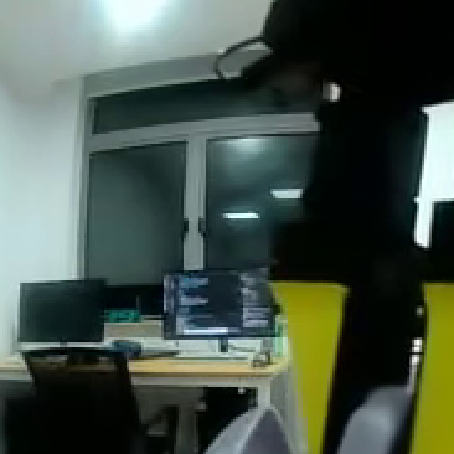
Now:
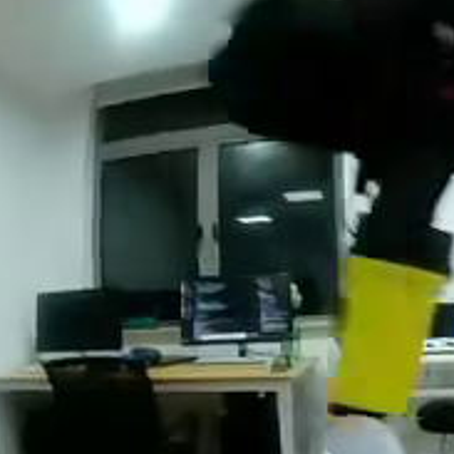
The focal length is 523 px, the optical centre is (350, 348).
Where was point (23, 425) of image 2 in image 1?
[2, 415]
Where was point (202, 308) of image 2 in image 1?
[184, 303]
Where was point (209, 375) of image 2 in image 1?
[189, 370]
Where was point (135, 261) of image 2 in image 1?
[119, 253]
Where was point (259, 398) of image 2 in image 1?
[238, 393]
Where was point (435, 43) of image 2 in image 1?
moved
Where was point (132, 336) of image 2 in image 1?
[114, 328]
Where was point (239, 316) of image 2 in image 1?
[221, 311]
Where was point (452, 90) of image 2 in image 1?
moved
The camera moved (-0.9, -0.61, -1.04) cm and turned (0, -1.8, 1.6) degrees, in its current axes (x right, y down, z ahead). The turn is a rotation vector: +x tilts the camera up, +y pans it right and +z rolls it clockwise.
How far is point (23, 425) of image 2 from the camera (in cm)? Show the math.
Same point in image 1: (2, 415)
Lens distortion: too large to triangulate
Estimated depth ≈ 254.5 cm
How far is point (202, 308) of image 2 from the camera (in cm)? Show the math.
Same point in image 1: (184, 303)
Lens distortion: too large to triangulate
Estimated depth ≈ 248.6 cm
